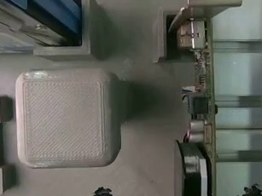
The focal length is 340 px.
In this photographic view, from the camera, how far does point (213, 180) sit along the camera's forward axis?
16.1 cm

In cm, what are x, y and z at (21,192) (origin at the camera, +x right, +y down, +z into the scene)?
(-7.6, 6.6, 24.2)

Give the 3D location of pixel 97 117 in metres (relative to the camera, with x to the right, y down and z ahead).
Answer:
(-0.009, 0.006, 0.096)

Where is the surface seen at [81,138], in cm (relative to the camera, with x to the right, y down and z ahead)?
(-1.4, 1.1, 9.6)

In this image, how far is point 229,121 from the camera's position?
238 millimetres

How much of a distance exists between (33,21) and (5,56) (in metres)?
0.108

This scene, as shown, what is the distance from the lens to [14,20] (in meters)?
0.136

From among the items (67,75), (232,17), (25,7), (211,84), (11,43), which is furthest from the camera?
(232,17)

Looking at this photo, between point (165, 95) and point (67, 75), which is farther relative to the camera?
point (165, 95)

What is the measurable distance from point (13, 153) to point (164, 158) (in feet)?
0.344

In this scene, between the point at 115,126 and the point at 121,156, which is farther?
the point at 121,156

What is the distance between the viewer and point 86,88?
0.096 metres

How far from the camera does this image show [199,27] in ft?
0.498

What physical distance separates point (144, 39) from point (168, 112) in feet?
0.177

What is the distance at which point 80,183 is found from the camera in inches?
9.44

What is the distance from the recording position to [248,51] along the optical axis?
0.235 metres

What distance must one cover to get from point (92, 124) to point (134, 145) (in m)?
0.144

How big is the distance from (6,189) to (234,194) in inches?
6.27

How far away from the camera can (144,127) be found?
23.6cm

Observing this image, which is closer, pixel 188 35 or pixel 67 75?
pixel 67 75

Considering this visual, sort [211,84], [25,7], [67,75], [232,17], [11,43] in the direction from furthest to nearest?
[232,17] → [11,43] → [211,84] → [25,7] → [67,75]

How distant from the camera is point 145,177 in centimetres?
23.8
